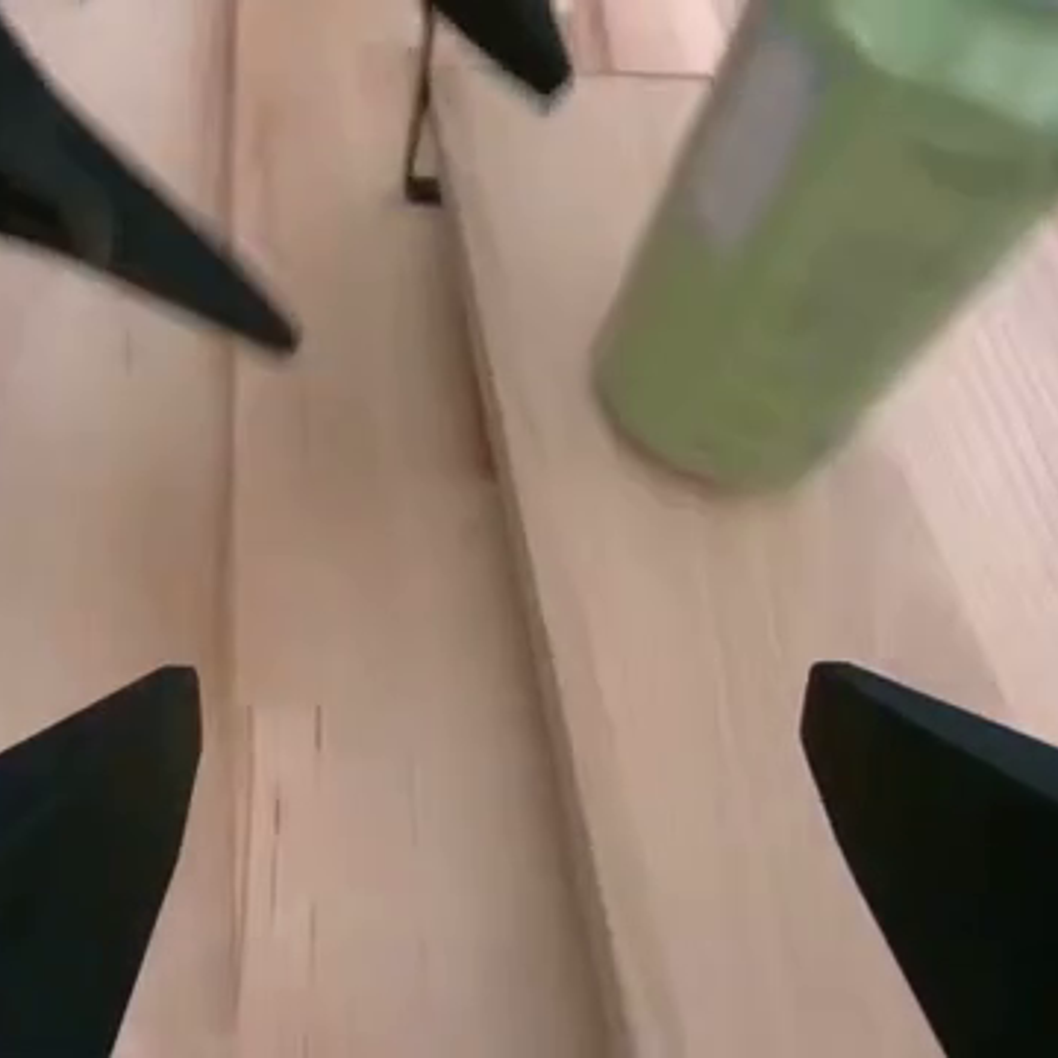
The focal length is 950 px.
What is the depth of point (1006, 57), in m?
0.135
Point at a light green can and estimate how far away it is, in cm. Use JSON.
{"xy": [912, 119], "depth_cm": 14.6}
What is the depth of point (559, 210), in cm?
27.2
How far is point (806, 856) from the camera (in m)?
0.191
